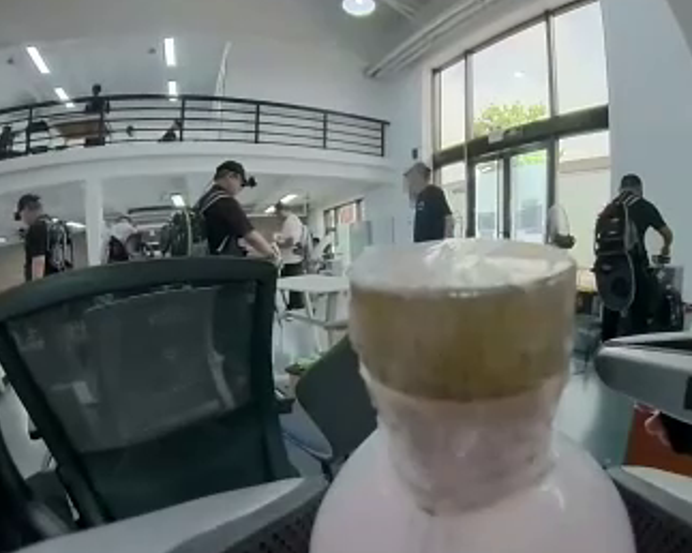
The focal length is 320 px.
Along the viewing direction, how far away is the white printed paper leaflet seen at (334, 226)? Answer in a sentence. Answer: No white printed paper leaflet in view, so I can't say.
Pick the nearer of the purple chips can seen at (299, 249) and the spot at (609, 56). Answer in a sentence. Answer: I can't find the purple chips can in this picture.
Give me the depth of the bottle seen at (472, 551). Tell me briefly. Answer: Maybe 0.04m.
